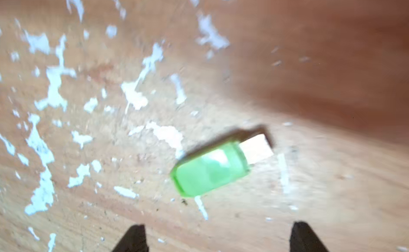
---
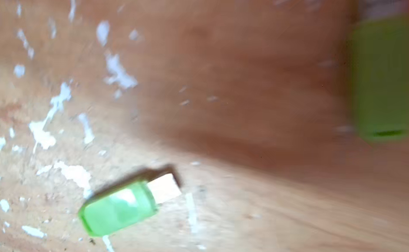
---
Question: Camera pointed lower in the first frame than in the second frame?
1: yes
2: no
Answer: 1

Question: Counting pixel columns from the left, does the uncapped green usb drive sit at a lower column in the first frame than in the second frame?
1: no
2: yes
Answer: 1

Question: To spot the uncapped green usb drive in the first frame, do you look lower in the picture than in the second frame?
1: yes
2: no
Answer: 2

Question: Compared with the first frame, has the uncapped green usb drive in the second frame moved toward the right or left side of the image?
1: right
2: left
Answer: 2

